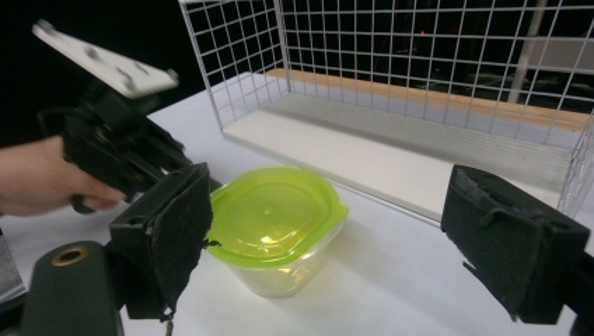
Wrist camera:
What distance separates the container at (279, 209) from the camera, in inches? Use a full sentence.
From the lens, the container at (279, 209) is about 9.2in away.

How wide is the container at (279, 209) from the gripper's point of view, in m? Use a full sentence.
Width-wise, the container at (279, 209) comes in at 0.103m.

